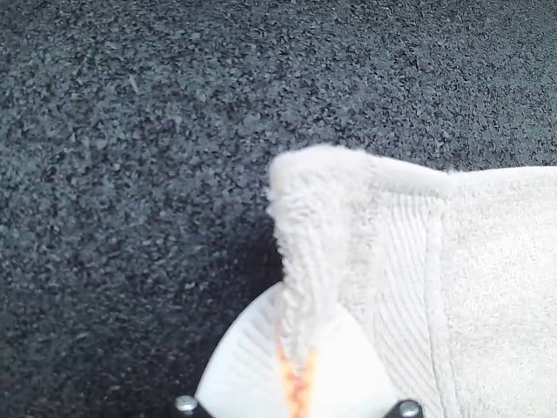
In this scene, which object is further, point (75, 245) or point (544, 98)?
point (544, 98)

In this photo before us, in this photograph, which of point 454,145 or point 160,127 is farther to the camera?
point 454,145

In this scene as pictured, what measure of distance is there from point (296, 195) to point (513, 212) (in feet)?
0.253

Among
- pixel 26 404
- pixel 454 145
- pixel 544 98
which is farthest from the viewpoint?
pixel 544 98

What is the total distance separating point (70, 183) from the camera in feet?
0.348

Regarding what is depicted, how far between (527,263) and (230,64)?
113 mm

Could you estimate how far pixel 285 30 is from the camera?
0.448ft

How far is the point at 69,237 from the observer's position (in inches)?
4.08

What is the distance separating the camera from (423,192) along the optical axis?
0.438 ft

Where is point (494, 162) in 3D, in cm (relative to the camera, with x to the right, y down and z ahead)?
(6.7, -1.9, 15.5)

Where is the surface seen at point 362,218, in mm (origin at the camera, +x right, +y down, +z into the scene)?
(15, 0, 126)

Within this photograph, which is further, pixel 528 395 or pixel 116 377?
pixel 528 395

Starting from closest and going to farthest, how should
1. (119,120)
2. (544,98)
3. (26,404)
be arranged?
(26,404) < (119,120) < (544,98)

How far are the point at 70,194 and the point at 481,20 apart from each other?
6.58 inches

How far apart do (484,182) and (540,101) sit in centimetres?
6.5

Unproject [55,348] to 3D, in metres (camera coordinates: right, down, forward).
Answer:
(-0.060, 0.032, 0.097)

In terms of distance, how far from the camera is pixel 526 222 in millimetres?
147

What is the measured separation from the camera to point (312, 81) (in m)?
0.136

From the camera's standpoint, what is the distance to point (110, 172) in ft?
0.362

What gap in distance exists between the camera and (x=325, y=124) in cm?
13.4

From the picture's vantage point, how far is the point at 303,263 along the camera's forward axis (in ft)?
0.369

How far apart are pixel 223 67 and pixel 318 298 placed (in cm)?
6.8

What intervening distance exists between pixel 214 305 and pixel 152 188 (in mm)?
32
